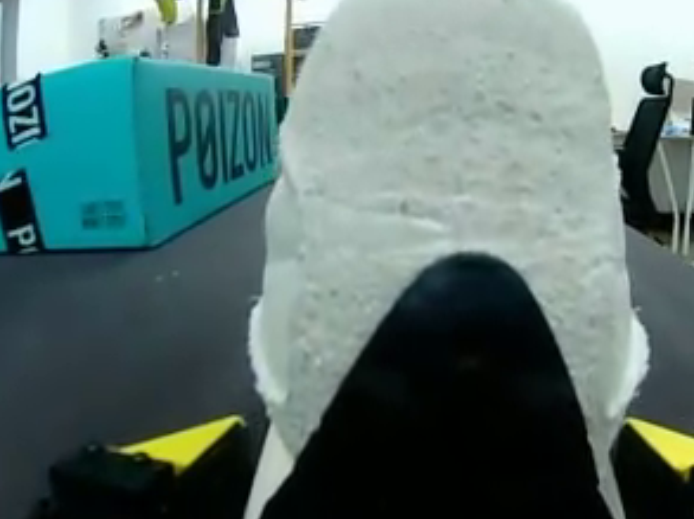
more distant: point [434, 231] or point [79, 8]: Point [79, 8].
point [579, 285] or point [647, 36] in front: Point [579, 285].
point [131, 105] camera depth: 35.7 cm.
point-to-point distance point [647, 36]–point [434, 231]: 353.4 cm.
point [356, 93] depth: 6.6 cm.
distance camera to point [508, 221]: 6.5 cm.
